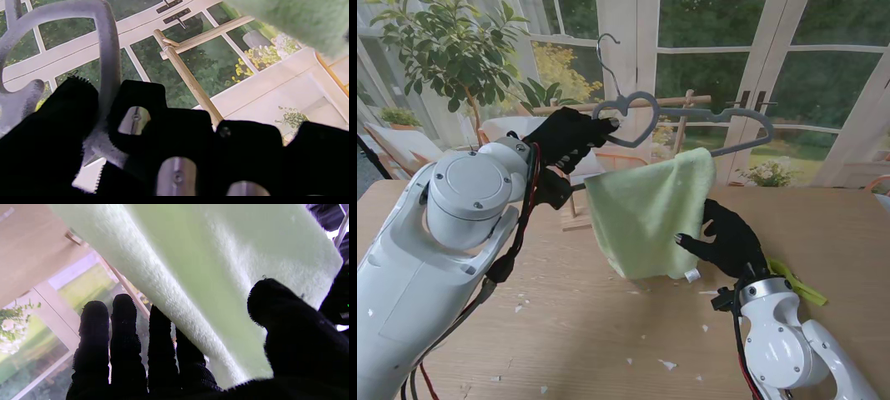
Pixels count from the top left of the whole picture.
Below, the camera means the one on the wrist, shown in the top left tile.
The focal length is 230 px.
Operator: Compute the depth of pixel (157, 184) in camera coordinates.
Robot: 6.4 centimetres
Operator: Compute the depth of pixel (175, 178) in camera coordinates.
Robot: 6.4 centimetres
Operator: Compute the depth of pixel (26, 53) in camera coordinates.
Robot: 55.2 centimetres
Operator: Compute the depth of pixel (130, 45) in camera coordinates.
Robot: 54.6 centimetres
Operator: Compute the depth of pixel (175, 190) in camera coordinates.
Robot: 6.2 centimetres
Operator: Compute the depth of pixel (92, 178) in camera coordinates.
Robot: 43.1 centimetres
